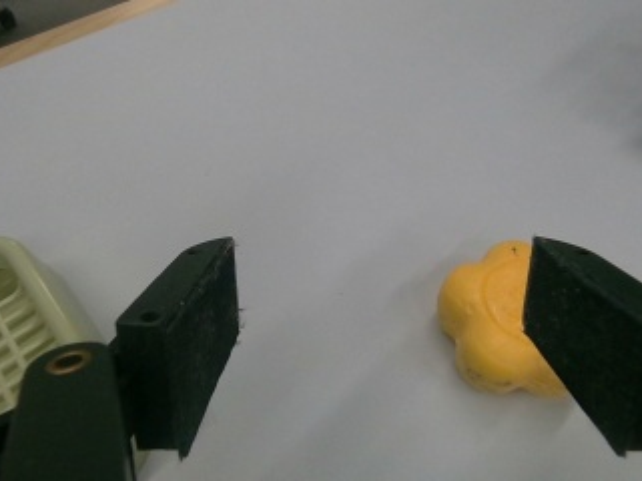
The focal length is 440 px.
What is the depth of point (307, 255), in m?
0.221
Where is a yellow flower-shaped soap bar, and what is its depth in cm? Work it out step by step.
Location: (502, 365)
Opposite edges: (480, 264), (510, 388)
Apparent span = sqrt((510 - 480)**2 + (388 - 264)**2) = 128 px
Actual span ~ 4.8 cm
Distance from the camera = focal length * actual span / apparent span = 440 * 4.8 / 128 = 16.5 cm
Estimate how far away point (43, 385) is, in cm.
6.0
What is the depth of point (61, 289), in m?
0.191
